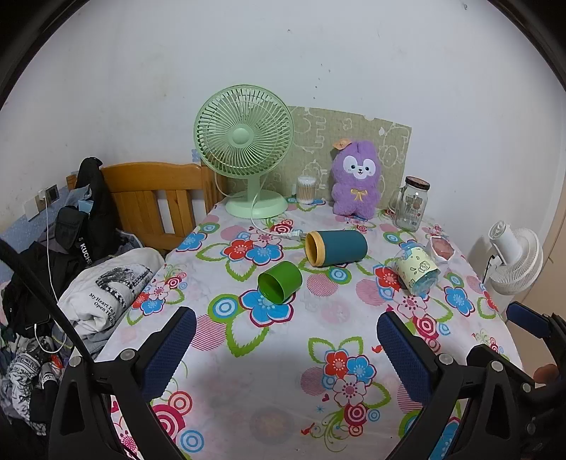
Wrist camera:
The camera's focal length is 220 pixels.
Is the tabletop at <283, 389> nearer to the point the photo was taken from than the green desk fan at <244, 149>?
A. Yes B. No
A.
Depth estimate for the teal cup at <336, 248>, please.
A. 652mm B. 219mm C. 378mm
C.
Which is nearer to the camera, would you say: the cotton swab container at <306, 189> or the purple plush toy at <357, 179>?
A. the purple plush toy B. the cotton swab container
A.
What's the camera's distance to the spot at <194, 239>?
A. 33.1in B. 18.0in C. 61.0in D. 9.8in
B.
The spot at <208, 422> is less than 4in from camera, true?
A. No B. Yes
A.
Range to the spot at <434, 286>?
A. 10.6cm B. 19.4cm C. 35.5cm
C.
